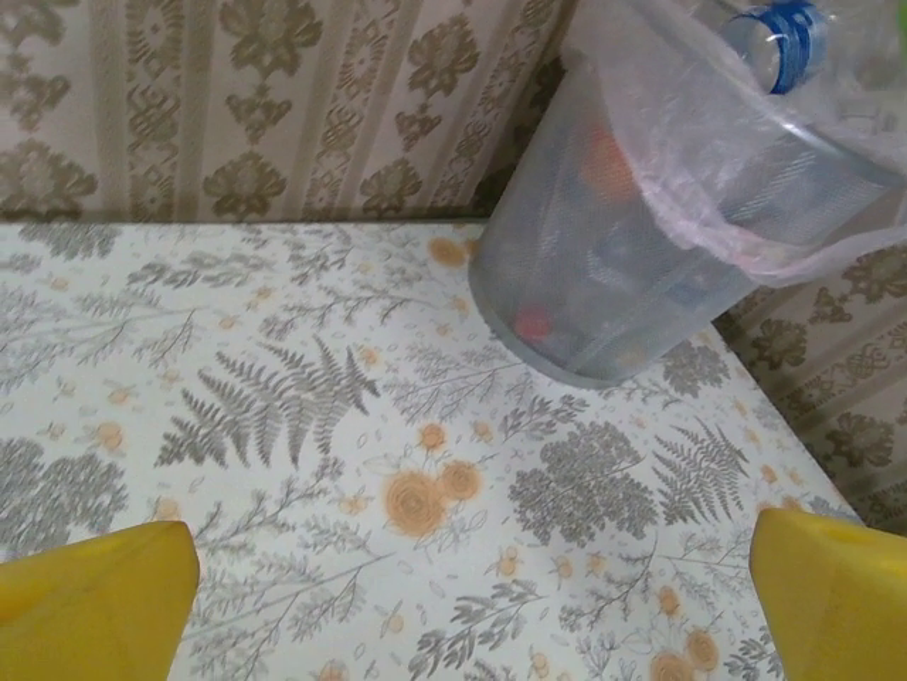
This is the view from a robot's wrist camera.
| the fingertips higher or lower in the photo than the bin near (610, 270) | lower |
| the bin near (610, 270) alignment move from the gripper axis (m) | right 0.110 and down 0.060 |
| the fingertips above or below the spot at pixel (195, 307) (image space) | below |
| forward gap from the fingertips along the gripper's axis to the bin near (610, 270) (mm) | 324 |
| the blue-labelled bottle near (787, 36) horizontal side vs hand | right |
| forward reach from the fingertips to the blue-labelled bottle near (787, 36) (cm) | 33.7 |
